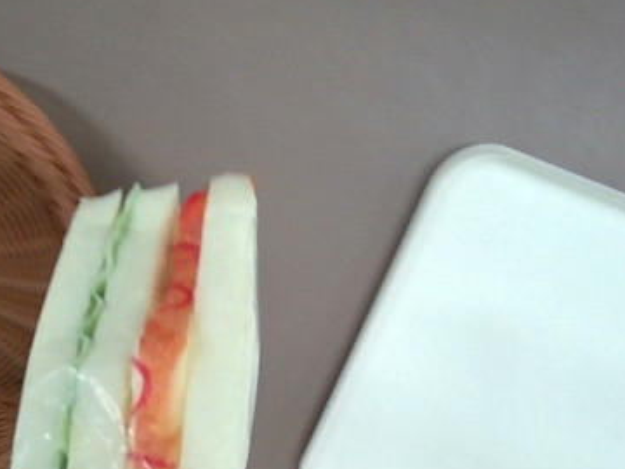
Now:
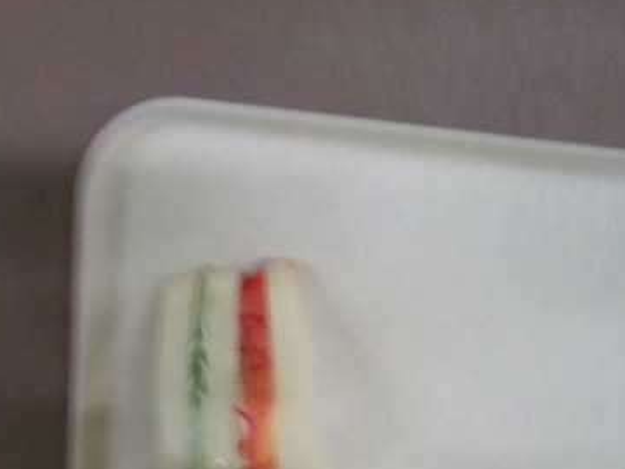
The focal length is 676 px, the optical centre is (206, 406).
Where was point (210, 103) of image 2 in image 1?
[520, 153]
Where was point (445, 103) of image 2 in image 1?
out of view
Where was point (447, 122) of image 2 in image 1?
out of view
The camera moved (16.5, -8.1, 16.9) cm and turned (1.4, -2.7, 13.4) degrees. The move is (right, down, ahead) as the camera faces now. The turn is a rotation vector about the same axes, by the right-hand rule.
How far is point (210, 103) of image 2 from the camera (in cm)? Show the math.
Same point in image 1: (520, 153)
Lens distortion: small
With the camera's turn undone = (520, 153) rotated by (-1.4, 2.7, -13.4) degrees = (489, 96)
Shift in x = 489 - 210 = 279 px
Pixels from centre = 489 - 206 = 283 px
Depth = (focal length * move right - pixels from centre * move ahead) / shift = (676 * 16.5 - 283 * 16.9) / 279 = (11154 - 4782.7) / 279 = 6371.3 / 279 = 22.8 cm
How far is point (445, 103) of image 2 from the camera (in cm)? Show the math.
Same point in image 1: out of view, so can't triangulate
Depth: about 22.2 cm
